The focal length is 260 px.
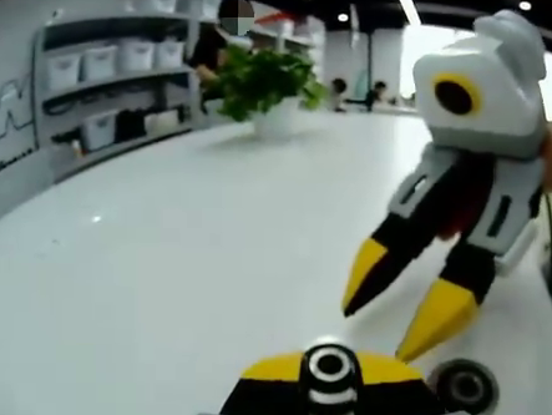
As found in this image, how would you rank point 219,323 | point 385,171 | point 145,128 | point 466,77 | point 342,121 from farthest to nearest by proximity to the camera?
point 145,128 > point 342,121 > point 385,171 > point 219,323 > point 466,77

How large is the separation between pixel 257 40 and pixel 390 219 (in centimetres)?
372.6

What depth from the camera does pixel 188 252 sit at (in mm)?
253

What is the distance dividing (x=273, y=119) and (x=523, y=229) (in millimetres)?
728

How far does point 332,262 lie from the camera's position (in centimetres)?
21.8

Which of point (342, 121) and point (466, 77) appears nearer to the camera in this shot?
point (466, 77)

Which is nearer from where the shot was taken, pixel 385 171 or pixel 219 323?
pixel 219 323

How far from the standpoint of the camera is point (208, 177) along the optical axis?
18.82 inches

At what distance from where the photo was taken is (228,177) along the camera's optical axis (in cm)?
46.6

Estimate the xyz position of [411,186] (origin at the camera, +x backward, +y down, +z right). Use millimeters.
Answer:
(-155, -15, 87)

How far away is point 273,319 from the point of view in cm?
16.6

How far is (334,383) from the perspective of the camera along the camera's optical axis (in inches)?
3.90

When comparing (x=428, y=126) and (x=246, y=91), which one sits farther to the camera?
(x=246, y=91)

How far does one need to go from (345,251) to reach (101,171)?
2.674ft

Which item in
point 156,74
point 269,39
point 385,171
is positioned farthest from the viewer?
point 269,39

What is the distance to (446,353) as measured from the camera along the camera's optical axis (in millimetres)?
118

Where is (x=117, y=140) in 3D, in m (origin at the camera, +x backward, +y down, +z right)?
(-1.922, -0.584, -1.365)

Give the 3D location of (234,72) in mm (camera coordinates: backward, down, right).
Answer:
(-664, -370, -126)

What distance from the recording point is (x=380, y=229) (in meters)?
0.156

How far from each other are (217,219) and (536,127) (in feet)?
1.018

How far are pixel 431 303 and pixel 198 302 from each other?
159 mm

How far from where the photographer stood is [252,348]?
146mm

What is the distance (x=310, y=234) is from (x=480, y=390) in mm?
206
